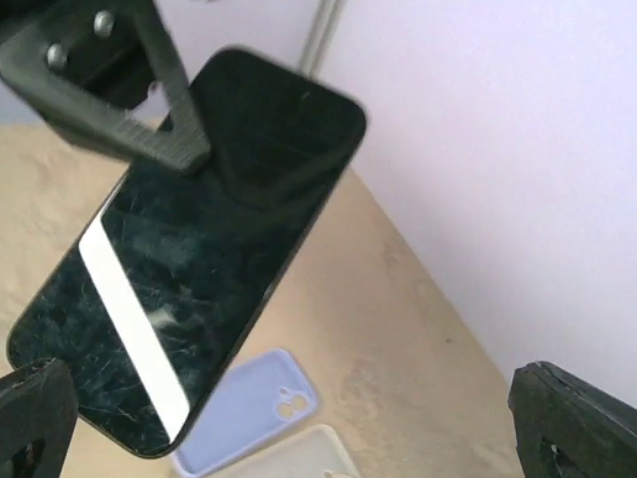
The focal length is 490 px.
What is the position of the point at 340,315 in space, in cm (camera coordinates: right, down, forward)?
(2.5, 9.1, 58.4)

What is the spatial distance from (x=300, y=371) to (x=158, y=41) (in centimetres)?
40.2

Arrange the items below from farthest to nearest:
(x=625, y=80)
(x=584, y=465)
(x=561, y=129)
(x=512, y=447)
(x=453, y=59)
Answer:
(x=453, y=59) → (x=512, y=447) → (x=561, y=129) → (x=625, y=80) → (x=584, y=465)

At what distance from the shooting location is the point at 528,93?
1.707 feet

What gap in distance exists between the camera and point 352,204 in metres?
0.730

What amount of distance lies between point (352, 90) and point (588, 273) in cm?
43.3

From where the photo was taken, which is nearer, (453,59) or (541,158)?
(541,158)

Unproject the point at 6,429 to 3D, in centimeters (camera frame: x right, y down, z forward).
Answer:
(-4.8, 2.9, 7.2)

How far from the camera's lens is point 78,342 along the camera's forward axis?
0.511ft

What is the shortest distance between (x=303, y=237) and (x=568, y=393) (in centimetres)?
10.7

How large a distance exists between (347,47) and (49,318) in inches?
27.35

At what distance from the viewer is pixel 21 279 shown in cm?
47.1

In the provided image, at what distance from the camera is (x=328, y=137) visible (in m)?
0.179

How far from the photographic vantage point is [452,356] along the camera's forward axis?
23.73 inches

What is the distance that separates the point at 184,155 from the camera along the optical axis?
0.168m

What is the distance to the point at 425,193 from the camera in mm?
670

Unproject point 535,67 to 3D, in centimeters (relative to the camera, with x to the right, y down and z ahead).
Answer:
(22.6, -18.0, 51.0)

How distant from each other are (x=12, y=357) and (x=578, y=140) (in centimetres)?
50.7

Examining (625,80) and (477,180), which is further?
(477,180)

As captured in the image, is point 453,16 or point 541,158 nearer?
point 541,158

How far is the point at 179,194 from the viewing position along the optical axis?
0.564ft

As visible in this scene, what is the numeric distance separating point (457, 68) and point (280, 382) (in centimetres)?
42.1

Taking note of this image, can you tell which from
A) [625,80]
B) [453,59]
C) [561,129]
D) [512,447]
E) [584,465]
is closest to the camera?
[584,465]
